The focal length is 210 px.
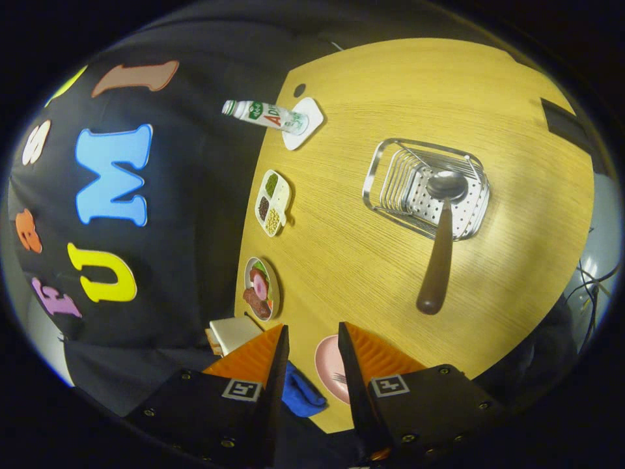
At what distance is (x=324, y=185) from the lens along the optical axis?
1.316 ft

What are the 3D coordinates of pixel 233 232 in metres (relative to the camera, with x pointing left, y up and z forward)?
(0.292, 0.009, 0.751)

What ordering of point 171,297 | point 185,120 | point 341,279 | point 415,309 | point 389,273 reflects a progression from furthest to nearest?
point 171,297 → point 185,120 → point 341,279 → point 389,273 → point 415,309

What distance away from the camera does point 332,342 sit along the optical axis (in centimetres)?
31.3

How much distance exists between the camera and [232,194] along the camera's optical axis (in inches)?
27.48

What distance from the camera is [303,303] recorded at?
42.3 centimetres

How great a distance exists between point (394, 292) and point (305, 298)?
0.208 meters

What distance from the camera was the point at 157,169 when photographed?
0.516 m

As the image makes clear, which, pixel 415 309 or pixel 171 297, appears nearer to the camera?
pixel 415 309

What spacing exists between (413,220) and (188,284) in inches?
31.77

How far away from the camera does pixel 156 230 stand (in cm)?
58.2

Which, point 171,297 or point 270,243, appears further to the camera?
point 171,297

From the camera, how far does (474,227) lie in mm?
183

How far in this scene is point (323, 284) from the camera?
378 millimetres

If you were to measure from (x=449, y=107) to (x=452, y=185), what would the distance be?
0.156m

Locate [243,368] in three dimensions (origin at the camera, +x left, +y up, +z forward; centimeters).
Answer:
(3.4, -7.4, 8.0)

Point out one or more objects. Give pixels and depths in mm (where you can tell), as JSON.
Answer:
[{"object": "spoon", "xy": [441, 240], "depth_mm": 108}, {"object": "pink plate", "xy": [328, 364], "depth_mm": 317}, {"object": "wire cutlery holder", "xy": [426, 188]}]

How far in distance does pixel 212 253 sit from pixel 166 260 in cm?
18.3
